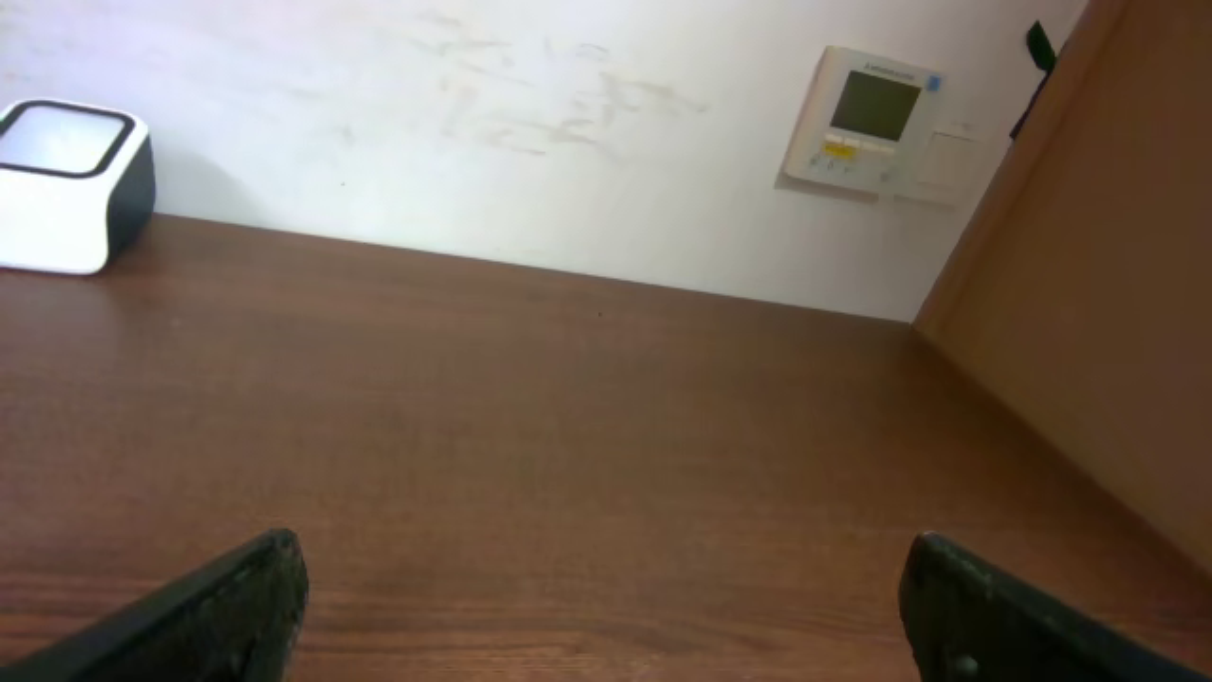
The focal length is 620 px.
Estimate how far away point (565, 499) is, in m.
0.35
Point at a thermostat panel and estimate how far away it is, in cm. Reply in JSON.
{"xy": [872, 120], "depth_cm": 61.6}
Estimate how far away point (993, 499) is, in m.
0.46
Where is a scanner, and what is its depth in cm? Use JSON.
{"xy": [71, 184], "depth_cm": 41.3}
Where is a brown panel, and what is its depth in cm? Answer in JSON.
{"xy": [1097, 285], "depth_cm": 55.8}
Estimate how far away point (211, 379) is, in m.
0.37
